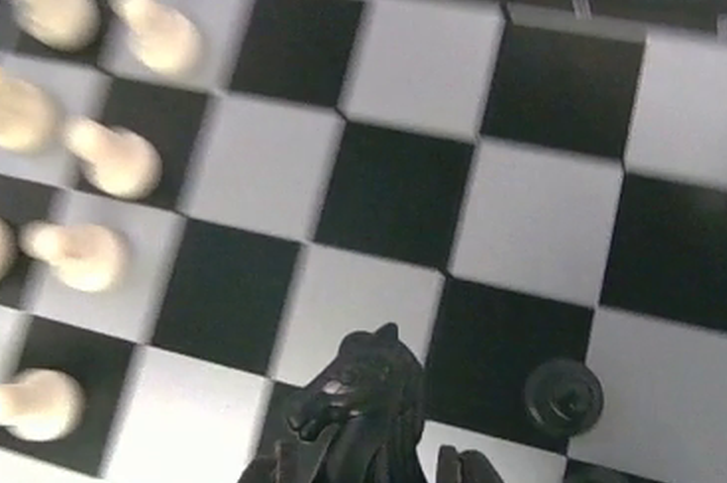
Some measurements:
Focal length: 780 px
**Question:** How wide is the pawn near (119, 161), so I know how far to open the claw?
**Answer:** approximately 1.5 cm

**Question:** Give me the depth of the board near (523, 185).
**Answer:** approximately 17.2 cm

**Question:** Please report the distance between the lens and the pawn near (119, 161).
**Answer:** approximately 18.1 cm

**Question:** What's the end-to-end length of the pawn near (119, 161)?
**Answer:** approximately 2.4 cm

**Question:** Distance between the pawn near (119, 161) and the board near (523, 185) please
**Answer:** approximately 9.3 cm

